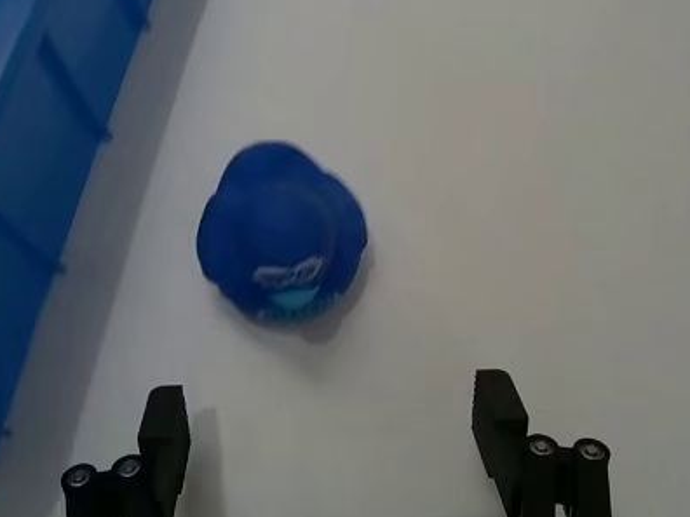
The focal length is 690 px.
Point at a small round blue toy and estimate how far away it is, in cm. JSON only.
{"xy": [281, 239], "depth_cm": 16.6}
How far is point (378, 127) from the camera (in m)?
0.23
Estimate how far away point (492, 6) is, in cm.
25.0
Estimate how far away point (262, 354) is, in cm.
19.6
